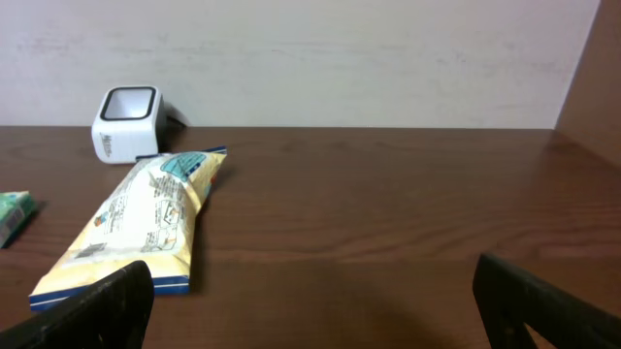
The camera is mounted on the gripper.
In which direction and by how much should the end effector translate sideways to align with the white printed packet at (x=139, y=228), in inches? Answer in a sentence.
Compared with the fingertips, the white printed packet at (x=139, y=228) sits off to the side by 6.4 in left.

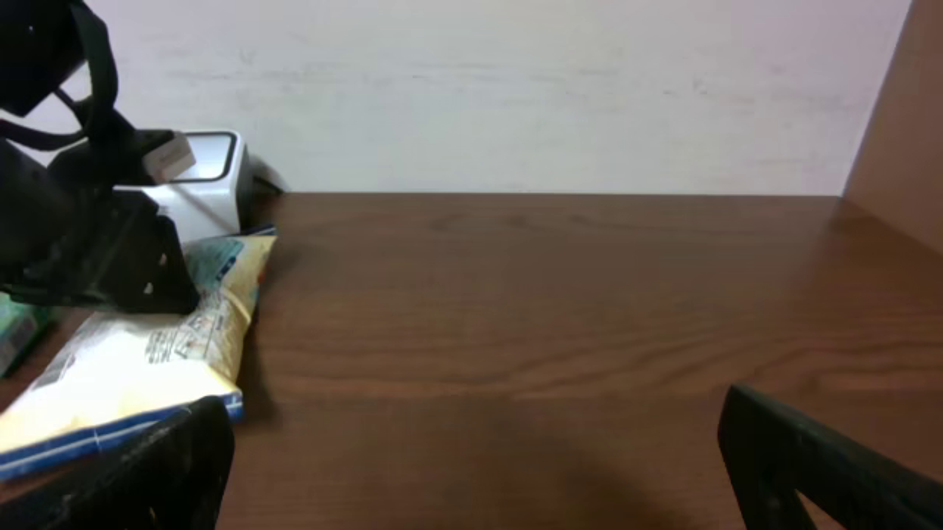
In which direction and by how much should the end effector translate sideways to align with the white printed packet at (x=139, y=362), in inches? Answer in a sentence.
Compared with the fingertips, the white printed packet at (x=139, y=362) sits off to the side by 7.4 in left.

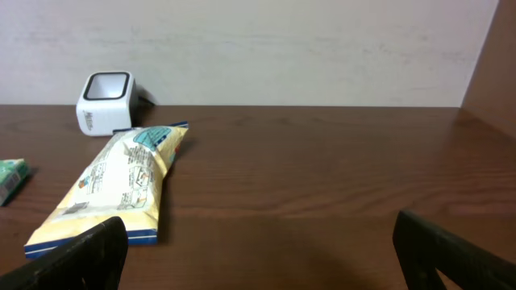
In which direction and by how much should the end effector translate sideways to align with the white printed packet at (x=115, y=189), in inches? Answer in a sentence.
Compared with the fingertips, the white printed packet at (x=115, y=189) sits off to the side by 6.4 in left.

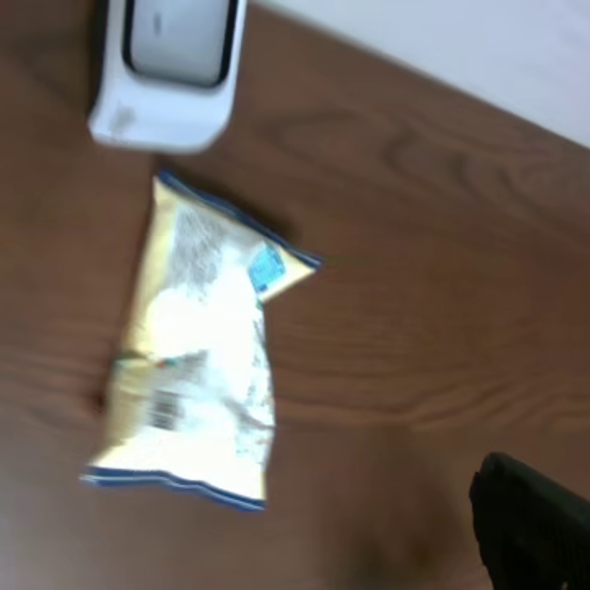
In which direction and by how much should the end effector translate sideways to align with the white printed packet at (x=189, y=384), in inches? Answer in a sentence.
Compared with the fingertips, the white printed packet at (x=189, y=384) sits off to the side by 1.1 in left.

